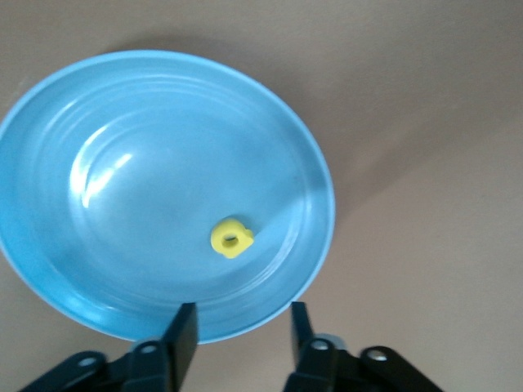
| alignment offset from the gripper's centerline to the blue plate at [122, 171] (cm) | 7 left; 8 up |
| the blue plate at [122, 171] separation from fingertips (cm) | 11 |
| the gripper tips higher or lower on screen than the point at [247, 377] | higher |
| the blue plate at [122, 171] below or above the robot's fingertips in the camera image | above |
